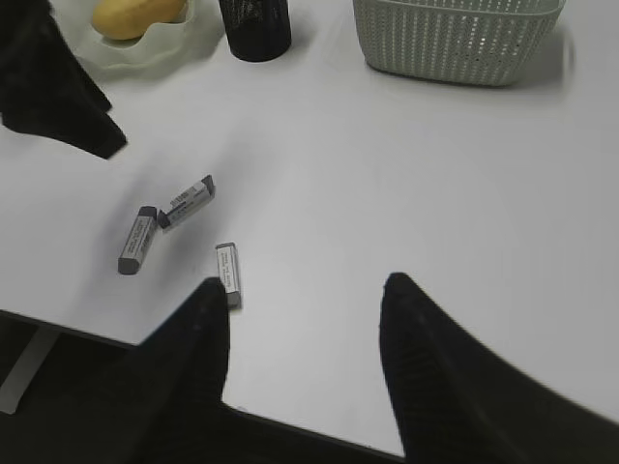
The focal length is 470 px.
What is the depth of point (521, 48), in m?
0.447
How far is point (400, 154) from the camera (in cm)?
45.1
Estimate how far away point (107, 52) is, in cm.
53.3
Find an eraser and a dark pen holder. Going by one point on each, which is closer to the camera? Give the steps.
Eraser: pixel (227, 274), depth: about 37.6 cm
Dark pen holder: pixel (253, 29), depth: about 52.6 cm
Compare the depths: 37.6 < 52.6
Closer to the camera: eraser
